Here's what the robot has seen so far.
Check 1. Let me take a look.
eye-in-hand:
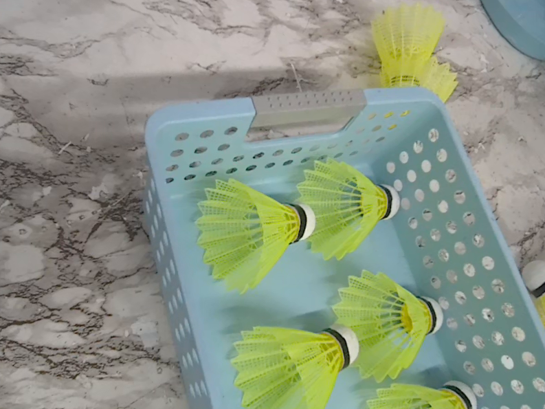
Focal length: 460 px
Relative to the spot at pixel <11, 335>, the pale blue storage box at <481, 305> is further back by 6.6 cm.
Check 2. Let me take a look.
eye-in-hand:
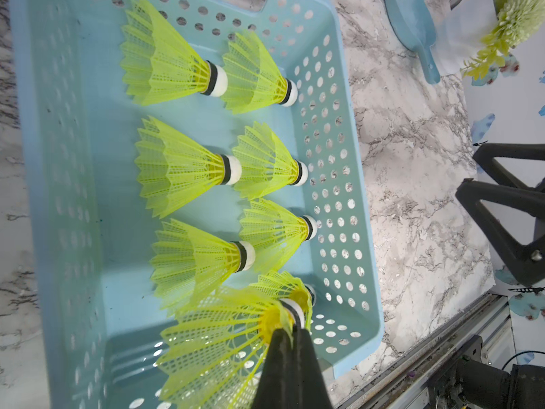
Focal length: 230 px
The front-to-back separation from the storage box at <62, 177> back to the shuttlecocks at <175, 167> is 4.1 cm.
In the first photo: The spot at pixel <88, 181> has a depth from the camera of 29.2 cm.
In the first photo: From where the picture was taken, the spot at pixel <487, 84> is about 49.5 cm away.
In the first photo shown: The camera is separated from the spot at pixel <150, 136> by 23.1 cm.
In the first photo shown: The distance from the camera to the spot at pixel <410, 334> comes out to 30.1 cm.
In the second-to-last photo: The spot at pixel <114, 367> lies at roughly 26.0 cm from the camera.
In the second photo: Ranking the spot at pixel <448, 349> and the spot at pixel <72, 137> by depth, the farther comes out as the spot at pixel <448, 349>.
